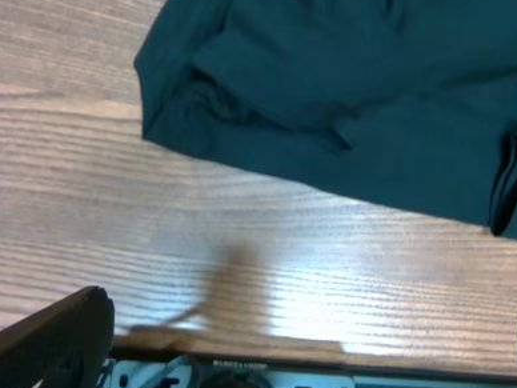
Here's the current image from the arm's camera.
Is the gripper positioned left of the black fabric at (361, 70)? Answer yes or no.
Yes.
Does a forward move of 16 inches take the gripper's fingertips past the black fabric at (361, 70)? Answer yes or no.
Yes.
